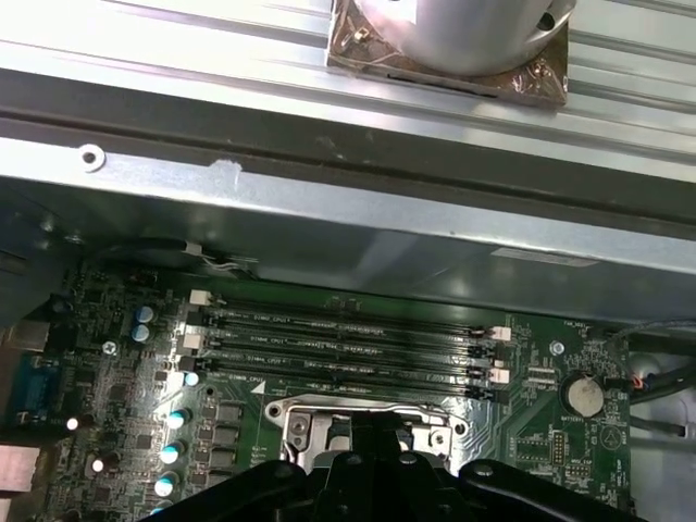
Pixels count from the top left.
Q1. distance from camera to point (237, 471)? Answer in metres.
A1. Around 0.203 meters

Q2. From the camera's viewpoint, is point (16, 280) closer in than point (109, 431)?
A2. Yes

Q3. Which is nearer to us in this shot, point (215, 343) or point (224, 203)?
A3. Point (224, 203)

